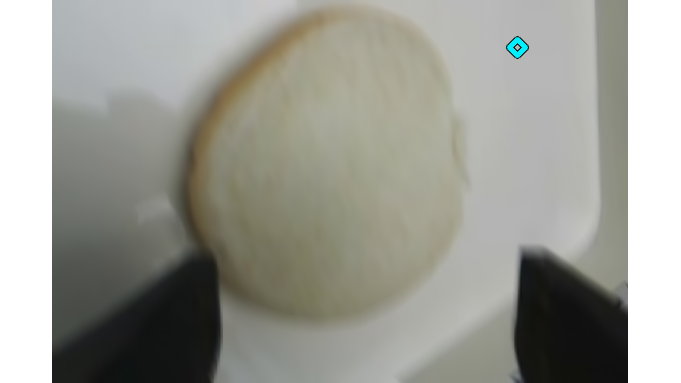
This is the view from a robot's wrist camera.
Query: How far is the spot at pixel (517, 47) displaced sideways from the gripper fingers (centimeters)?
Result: right: 6
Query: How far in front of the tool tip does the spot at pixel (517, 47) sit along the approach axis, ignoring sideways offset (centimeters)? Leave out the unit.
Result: 11
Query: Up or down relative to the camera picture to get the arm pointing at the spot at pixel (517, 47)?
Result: up
